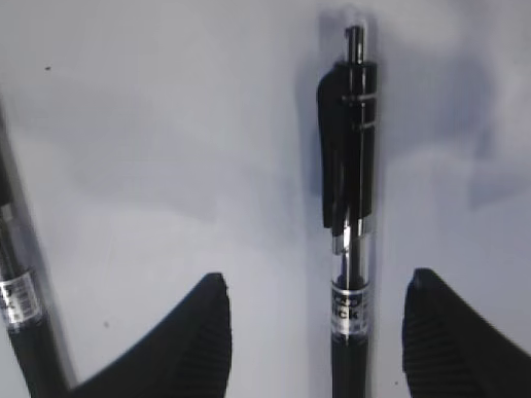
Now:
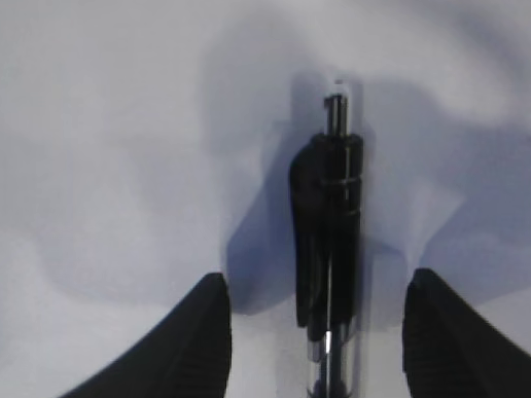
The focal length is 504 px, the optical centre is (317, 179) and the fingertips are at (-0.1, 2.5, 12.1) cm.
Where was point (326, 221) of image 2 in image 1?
[347, 133]
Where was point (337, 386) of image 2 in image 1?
[355, 275]
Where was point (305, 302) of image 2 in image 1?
[329, 207]
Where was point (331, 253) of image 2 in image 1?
[350, 161]
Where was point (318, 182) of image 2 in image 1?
[340, 100]
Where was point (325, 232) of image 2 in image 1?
[346, 141]
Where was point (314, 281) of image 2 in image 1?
[337, 187]
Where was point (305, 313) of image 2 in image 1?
[329, 215]
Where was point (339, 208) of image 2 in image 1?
[357, 121]
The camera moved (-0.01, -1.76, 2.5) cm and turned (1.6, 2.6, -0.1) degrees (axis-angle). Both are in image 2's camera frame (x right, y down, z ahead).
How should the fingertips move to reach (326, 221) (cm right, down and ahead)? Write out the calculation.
Match in image 1: (347, 133)
Lens distortion: small
With the camera's turn undone = (347, 133) rotated by (-1.6, -2.6, 0.1) degrees = (324, 147)
Disparity in y = 147 - 221 = -74 px
Pixels from centre = 147 - 179 = -32 px
Depth = (focal length * move down - pixels from centre * move ahead) / disparity = (504 * (-1.76) - (-32) * 2.5) / (-74) = (-887.04 - (-80)) / (-74) = -807.04 / (-74) = 10.9 cm
Right of the camera = (x - centre x) * depth / focal length = (326 - 317) * 10.9 / 504 = 0.2 cm
Down from the camera = (y - centre y) * depth / focal length = (221 - 179) * 10.9 / 504 = 0.9 cm
Offset = (right, down, depth) - fingertips = (0.2, 0.9, 10.9) - (-0.1, 2.5, 12.1) = (0.3, -1.6, -1.2) cm
Would the fingertips close on that exact spot? no
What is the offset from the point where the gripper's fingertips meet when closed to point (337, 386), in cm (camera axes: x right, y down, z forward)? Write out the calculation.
Match in image 1: (355, 275)
Lens distortion: small
With the camera's turn undone = (355, 275) rotated by (-1.6, -2.6, 0.1) degrees = (332, 289)
Disparity in y = 289 - 386 = -97 px
Pixels from centre = 289 - 179 = 110 px
Depth = (focal length * move down - pixels from centre * move ahead) / disparity = (504 * (-1.76) - 110 * 2.5) / (-97) = (-887.04 - 275) / (-97) = -1162.04 / (-97) = 12.0 cm
Right of the camera = (x - centre x) * depth / focal length = (337 - 317) * 12.0 / 504 = 0.5 cm
Down from the camera = (y - centre y) * depth / focal length = (386 - 179) * 12.0 / 504 = 4.9 cm
Offset = (right, down, depth) - fingertips = (0.5, 4.9, 12.0) - (-0.1, 2.5, 12.1) = (0.6, 2.4, -0.1) cm
Would the fingertips close on that exact spot? no
